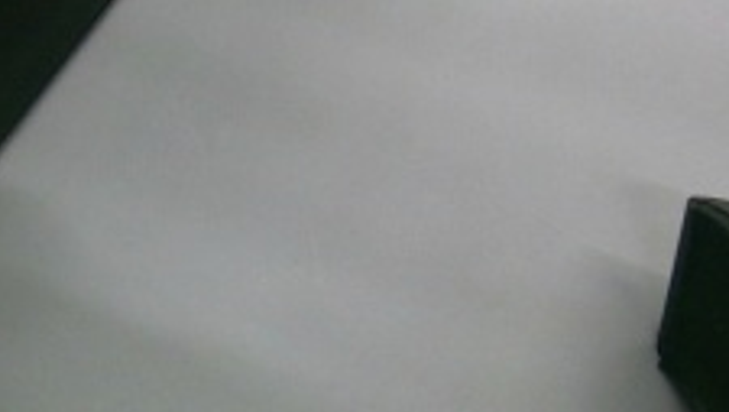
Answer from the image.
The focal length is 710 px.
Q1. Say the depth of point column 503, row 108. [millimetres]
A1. 112 millimetres

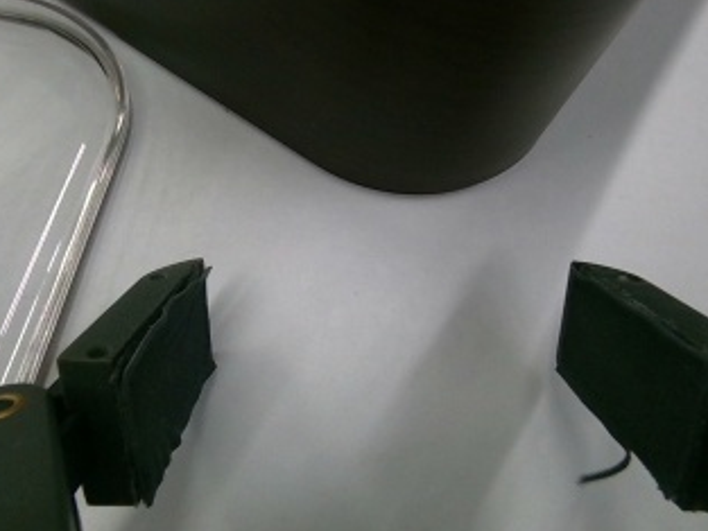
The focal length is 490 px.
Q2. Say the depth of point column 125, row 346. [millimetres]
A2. 62 millimetres

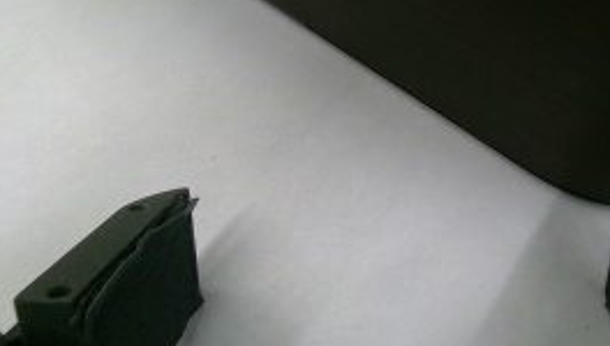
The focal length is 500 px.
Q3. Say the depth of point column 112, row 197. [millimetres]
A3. 116 millimetres

